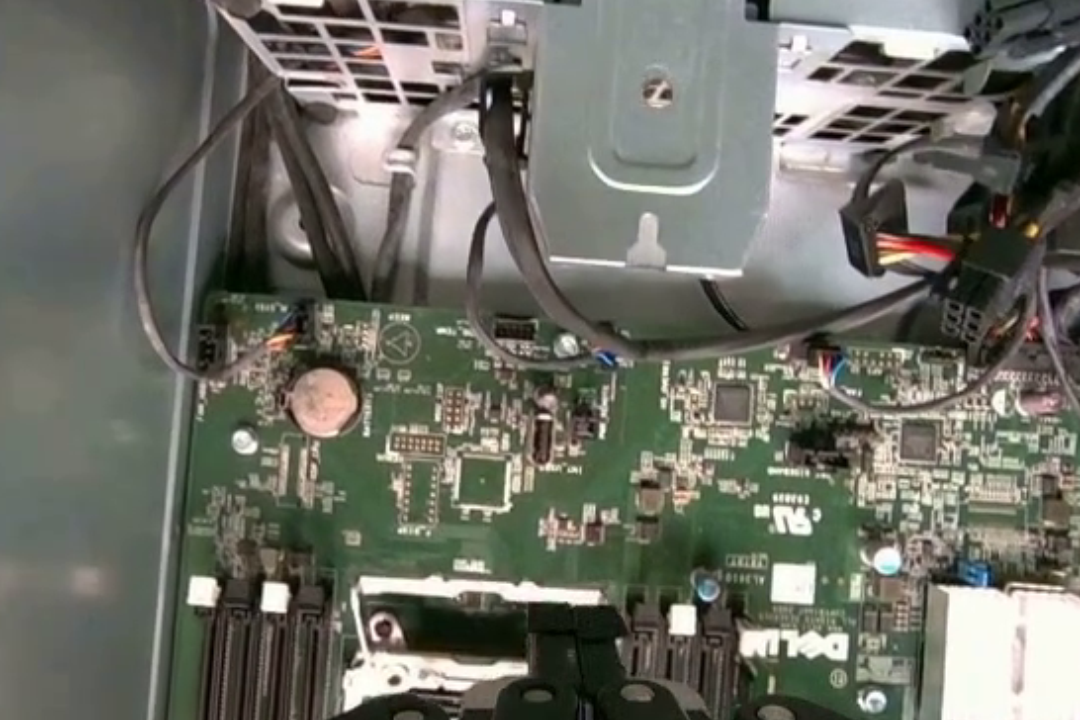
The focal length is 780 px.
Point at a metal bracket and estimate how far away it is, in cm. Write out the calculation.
Location: (655, 80)
Edges: (536, 58), (773, 73)
Size in the image = √((773 − 536)² + (73 − 58)²) = 237 px
Physical size ≈ 4.8 cm
Distance from the camera = focal length × physical size ÷ size in the image = 780 × 4.8 ÷ 237 = 15.8 cm
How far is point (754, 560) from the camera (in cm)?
23.6
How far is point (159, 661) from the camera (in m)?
0.227
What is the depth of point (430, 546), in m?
0.235
